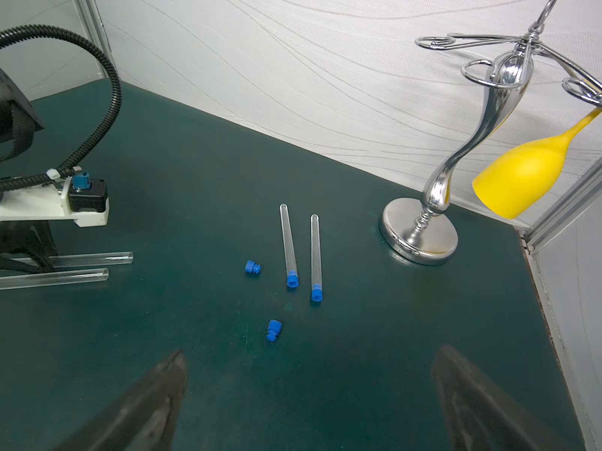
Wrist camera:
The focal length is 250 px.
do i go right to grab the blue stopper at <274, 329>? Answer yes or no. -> No
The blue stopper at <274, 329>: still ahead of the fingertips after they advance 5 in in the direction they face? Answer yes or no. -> Yes
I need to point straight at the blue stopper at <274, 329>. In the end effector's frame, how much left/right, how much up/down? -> Left 1.8 in / down 6.8 in
